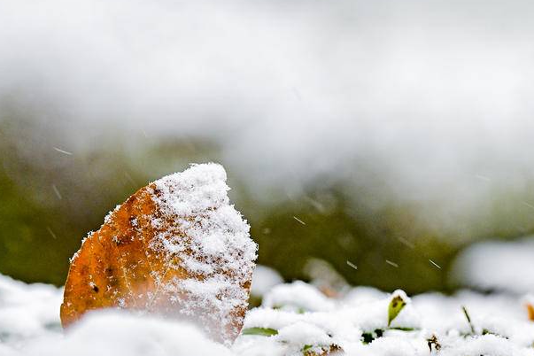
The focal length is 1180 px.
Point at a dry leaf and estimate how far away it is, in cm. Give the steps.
Location: (169, 256)
Opposite edges: (65, 283), (247, 236)
Span in pixels = √((247 - 65)² + (283 - 236)²) = 188 px
Physical span ≈ 4.8 cm
Distance from the camera = focal length × physical span / span in pixels = 1180 × 4.8 / 188 = 30.1 cm
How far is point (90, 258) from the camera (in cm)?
29.9
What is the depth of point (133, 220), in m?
0.303
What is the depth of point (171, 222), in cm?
30.2
